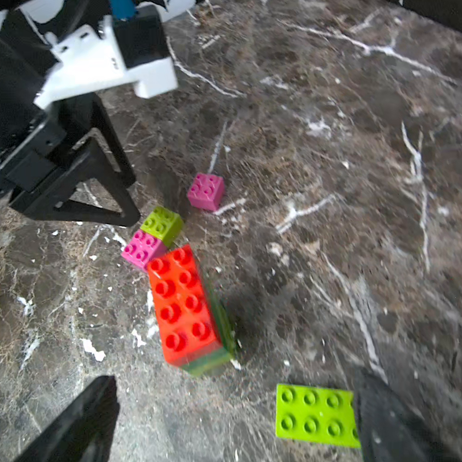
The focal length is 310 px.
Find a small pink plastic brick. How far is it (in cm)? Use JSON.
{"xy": [207, 189], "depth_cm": 33.5}
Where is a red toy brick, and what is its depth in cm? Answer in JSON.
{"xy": [189, 333], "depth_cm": 18.3}
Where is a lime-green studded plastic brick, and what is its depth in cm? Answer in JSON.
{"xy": [315, 412], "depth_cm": 22.4}
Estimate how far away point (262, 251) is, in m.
0.308
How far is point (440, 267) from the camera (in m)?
0.268
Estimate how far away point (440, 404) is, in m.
0.221
